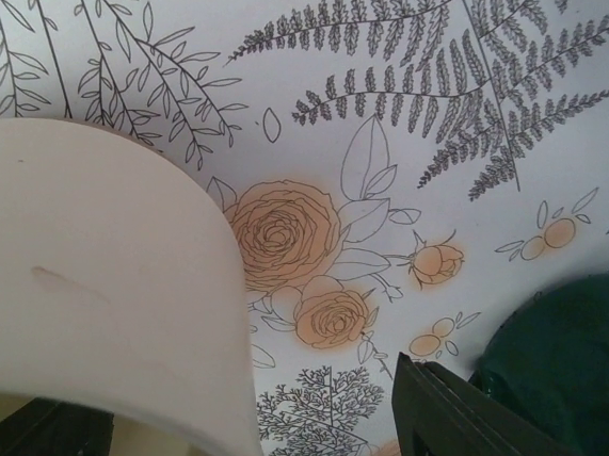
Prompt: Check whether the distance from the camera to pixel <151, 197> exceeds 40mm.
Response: yes

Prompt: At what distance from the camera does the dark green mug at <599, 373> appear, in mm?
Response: Maybe 152mm.

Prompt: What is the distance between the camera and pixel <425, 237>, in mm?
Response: Estimated at 153mm.

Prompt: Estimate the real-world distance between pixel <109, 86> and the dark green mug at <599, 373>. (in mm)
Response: roughly 165mm

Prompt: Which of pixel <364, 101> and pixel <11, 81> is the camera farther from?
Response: It's pixel <364, 101>.

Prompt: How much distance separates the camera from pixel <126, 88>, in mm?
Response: About 105mm.

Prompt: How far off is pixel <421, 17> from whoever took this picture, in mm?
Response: 115mm or so.

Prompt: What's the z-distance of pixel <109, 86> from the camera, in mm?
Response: Roughly 104mm.

